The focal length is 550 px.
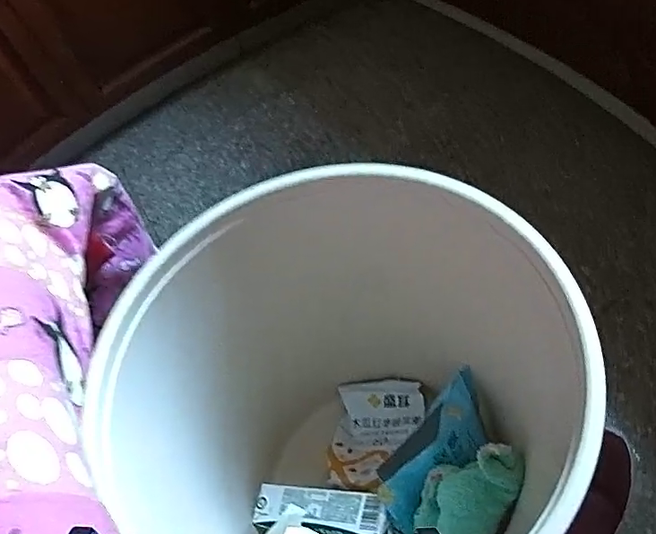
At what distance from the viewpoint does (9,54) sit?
985 mm

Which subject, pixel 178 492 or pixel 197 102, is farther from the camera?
pixel 197 102

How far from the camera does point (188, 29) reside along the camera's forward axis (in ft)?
3.929

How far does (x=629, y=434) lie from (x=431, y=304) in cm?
42.9

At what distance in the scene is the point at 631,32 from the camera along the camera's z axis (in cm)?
75.7

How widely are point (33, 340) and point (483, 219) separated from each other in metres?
0.241

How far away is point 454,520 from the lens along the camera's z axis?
1.117ft

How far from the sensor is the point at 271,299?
1.274ft

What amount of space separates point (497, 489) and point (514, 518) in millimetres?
24

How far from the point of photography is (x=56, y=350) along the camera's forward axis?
24.9 centimetres

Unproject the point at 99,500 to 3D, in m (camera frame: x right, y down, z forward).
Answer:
(-0.091, 0.091, 0.193)

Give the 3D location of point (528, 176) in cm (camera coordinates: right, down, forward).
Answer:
(34.2, -16.7, 90.2)

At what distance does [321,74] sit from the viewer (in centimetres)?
120.7

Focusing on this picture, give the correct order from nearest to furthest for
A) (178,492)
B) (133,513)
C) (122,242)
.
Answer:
(133,513) < (178,492) < (122,242)

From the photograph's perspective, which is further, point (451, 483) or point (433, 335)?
point (433, 335)

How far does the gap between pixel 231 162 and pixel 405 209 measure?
2.680ft

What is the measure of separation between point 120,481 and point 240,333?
0.512ft

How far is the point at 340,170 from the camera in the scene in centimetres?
33.0

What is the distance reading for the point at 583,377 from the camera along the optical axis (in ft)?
0.755

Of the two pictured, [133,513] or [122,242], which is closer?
[133,513]

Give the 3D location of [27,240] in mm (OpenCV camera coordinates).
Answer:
(-178, -23, 300)

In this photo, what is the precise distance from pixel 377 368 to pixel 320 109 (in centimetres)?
77.5

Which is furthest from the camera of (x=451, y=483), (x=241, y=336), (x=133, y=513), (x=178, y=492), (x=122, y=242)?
(x=122, y=242)
